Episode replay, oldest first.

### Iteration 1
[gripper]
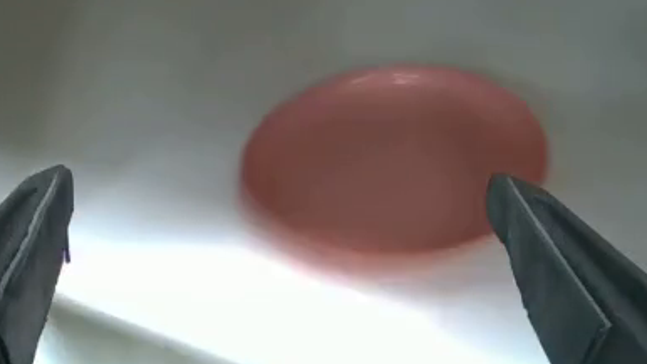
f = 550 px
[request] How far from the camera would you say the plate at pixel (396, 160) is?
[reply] Close to 34.2 cm.
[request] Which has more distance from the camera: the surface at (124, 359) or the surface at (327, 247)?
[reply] Probably the surface at (327, 247).
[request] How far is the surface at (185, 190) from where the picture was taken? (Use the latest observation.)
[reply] Approximately 34.3 cm.
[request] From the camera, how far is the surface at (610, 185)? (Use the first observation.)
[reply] That's 36.0 cm.

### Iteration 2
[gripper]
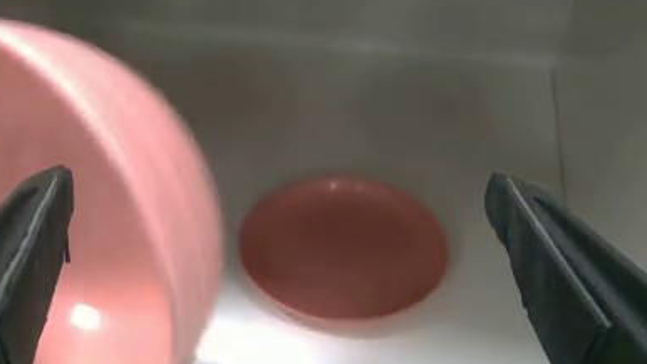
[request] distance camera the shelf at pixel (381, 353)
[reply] It's roughly 40.6 cm from the lens.

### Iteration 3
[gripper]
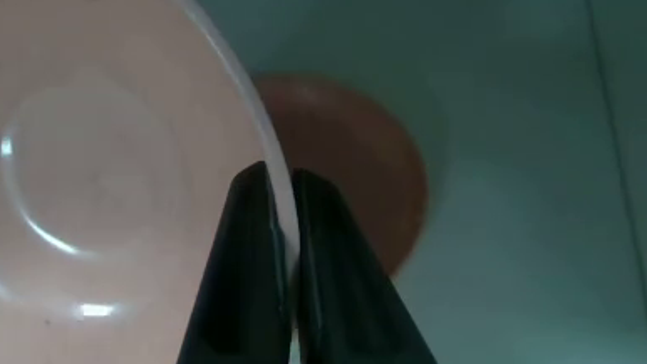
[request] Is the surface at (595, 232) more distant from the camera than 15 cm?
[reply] yes
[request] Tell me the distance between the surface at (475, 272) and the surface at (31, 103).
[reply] I get 20.8 cm.
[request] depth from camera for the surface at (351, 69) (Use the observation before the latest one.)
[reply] 73.3 cm, roughly.
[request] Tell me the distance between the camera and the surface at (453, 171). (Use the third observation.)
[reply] Somewhere near 31.1 cm.
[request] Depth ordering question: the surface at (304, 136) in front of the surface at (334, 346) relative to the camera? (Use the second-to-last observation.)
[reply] no
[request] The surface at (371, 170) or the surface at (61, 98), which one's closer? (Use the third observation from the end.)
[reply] The surface at (371, 170) is closer.
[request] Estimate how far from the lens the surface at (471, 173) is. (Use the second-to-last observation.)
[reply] 59.2 cm.
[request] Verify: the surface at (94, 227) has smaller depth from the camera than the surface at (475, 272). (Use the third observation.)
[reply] yes
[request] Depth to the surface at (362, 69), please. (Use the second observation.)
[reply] About 73.3 cm.
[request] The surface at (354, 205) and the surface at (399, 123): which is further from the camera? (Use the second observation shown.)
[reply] The surface at (399, 123) is more distant.
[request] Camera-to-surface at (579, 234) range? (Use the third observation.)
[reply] The surface at (579, 234) sits about 28.5 cm away.
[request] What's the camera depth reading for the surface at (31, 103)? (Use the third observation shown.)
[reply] 16.8 cm, roughly.
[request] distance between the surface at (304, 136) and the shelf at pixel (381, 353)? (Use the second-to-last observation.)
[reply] Best guess: 30.3 cm.
